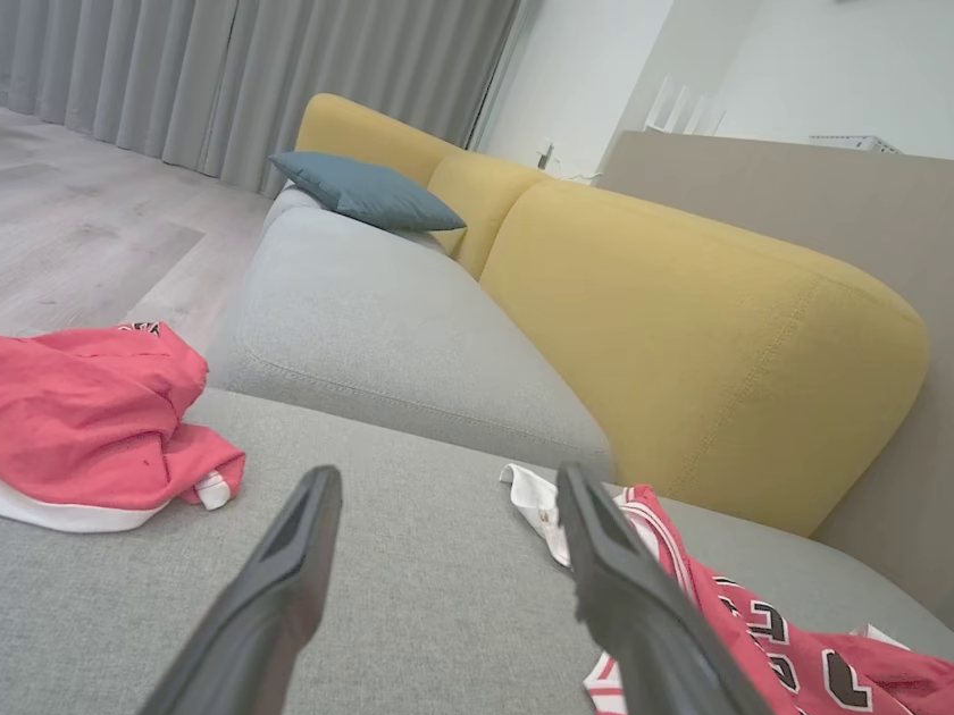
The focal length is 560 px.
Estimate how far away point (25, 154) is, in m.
2.211
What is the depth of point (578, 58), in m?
2.164
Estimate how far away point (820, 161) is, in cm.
102.0
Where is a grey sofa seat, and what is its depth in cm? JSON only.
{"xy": [367, 336], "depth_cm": 71.4}
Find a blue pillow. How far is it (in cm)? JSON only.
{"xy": [357, 188], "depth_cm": 158.9}
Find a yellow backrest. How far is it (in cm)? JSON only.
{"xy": [735, 350], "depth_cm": 70.2}
